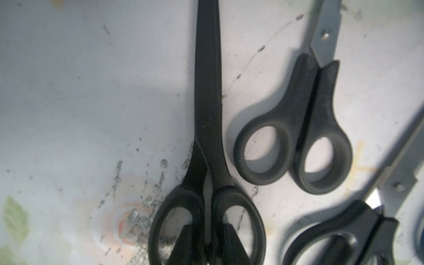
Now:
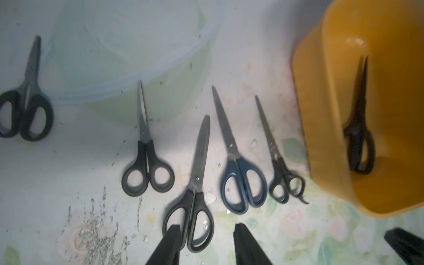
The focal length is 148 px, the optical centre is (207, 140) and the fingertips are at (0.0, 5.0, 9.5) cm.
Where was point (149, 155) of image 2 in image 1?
[322, 100]
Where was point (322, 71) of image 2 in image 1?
out of view
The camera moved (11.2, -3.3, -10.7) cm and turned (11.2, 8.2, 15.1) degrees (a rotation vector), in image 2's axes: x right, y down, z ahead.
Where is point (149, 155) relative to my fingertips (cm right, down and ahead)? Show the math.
Same point in image 1: (322, 100)
Lens distortion: small
Corrected for the turn = (322, 100) rotated by (-11.2, -8.2, -15.1) degrees = (279, 110)
Disparity in x = 279 - 149 = 130 px
Pixels from centre = 279 - 207 = 72 px
Depth = (focal length * move right - pixels from centre * move ahead) / disparity = (148 * 11.2 - 72 * (-10.7)) / 130 = (1657.6 - (-770.4)) / 130 = 2428 / 130 = 18.7 cm
Right of the camera ≈ -7.3 cm
Down from the camera ≈ 1.7 cm
From the fingertips = (right, down, depth) - fingertips = (-7.3, 1.7, 18.7) - (0.0, 5.0, 9.5) = (-7.3, -3.3, 9.2) cm
Between the fingers? no
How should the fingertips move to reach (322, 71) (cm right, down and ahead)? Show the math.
Same point in image 1: out of view, so can't triangulate
Depth by eye ≈ 16.5 cm
Right of the camera ≈ 12.8 cm
Down from the camera ≈ -7.3 cm
From the fingertips = (right, down, depth) - fingertips = (12.8, -7.3, 16.5) - (0.0, 5.0, 9.5) = (12.8, -12.3, 7.0) cm
Between the fingers? no
